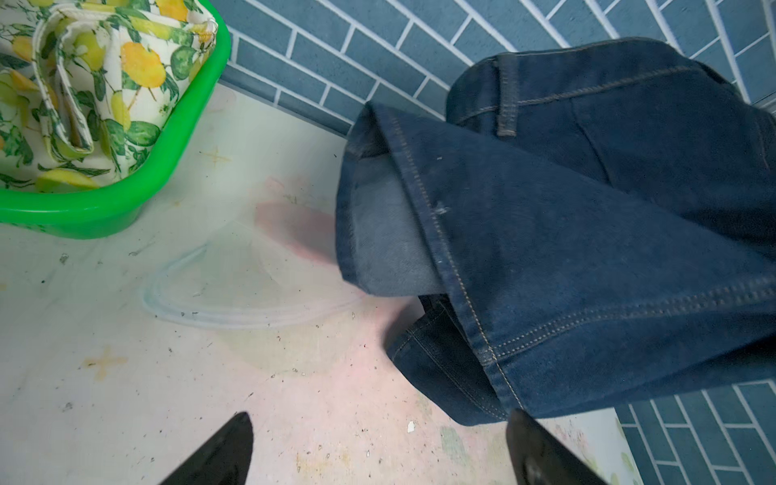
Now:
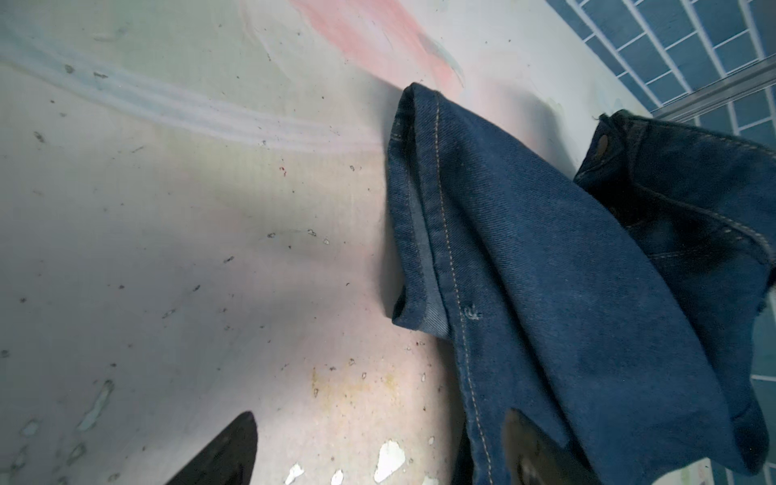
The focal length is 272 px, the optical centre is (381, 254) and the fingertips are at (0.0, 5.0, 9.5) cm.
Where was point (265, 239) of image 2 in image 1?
[269, 379]
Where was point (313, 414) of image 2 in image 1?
[297, 483]
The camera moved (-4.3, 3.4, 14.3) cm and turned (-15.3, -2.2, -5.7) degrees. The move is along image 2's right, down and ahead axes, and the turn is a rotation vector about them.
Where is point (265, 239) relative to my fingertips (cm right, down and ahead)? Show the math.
In image 1: (269, 379)
Lens distortion: small, but non-square pixels can throw off triangulation
Estimated depth: about 13.6 cm
Right of the camera = (x - centre x) * depth / focal length = (265 - 381) * 13.6 / 272 = -5.8 cm
Down from the camera = (y - centre y) * depth / focal length = (239 - 254) * 13.6 / 272 = -0.8 cm
From the fingertips = (right, down, depth) - fingertips = (-5.8, -0.8, 13.6) - (0.0, 5.0, 9.5) = (-5.8, -5.8, 4.1) cm
Between the fingers? no
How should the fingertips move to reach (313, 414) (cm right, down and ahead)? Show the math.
In image 1: (297, 483)
Lens distortion: small, but non-square pixels can throw off triangulation
Estimated depth: about 13.6 cm
Right of the camera: about -3.4 cm
Down from the camera: about 7.5 cm
From the fingertips = (right, down, depth) - fingertips = (-3.4, 7.5, 13.6) - (0.0, 5.0, 9.5) = (-3.4, 2.5, 4.1) cm
Between the fingers? no
